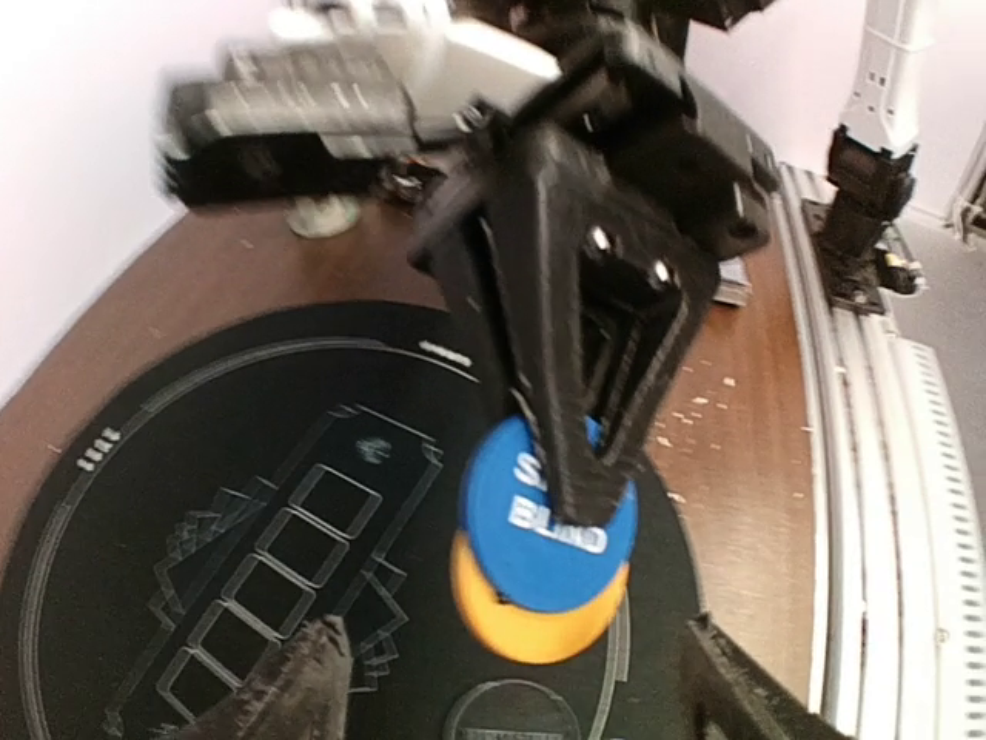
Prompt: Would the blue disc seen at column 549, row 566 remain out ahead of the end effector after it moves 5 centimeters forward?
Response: Nope

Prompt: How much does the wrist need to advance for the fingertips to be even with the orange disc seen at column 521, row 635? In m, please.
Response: 0.010 meters

